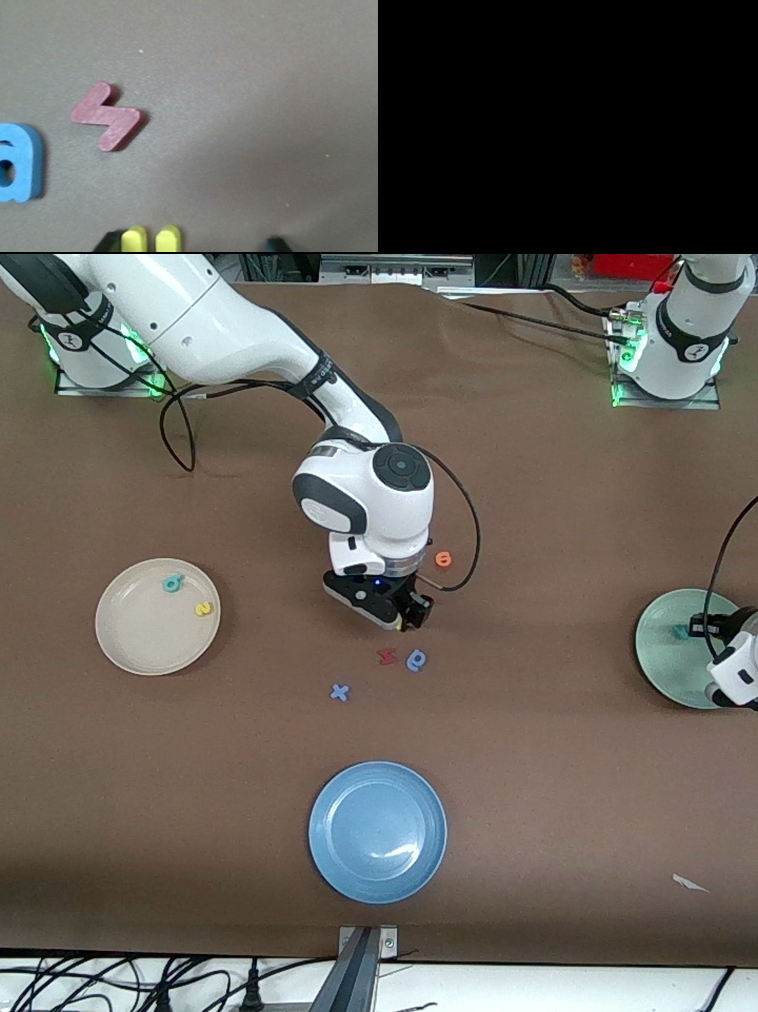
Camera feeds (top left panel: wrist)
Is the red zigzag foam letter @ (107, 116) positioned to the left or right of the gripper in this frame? left
